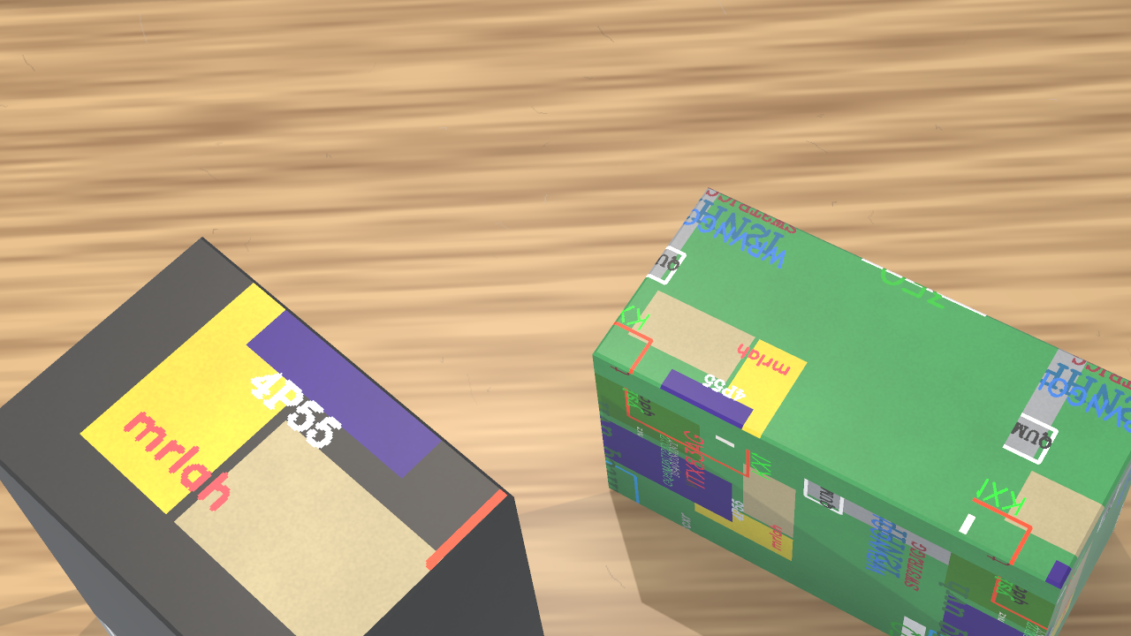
If you measured from the camera, would the surface at x=493, y=558 or the surface at x=704, y=222 be closer?

surface at x=493, y=558

If you measured from the camera, would the surface at x=390, y=556 or the box seen at x=861, y=431 be closer?

surface at x=390, y=556

If you measured from the camera, would the surface at x=816, y=494 or the surface at x=218, y=526 be closer?

surface at x=218, y=526

Estimate the distance between the camera and the surface at x=595, y=373. (in centimetres) No need to be exact. Number only.

50

Estimate the distance that separates the box seen at x=861, y=431 and the surface at x=816, y=494. (in centimetres) No need to be exact. Number only.

2

From the camera, how far is the surface at x=987, y=550 (centimetres)? No need to be exact. Number only.

46

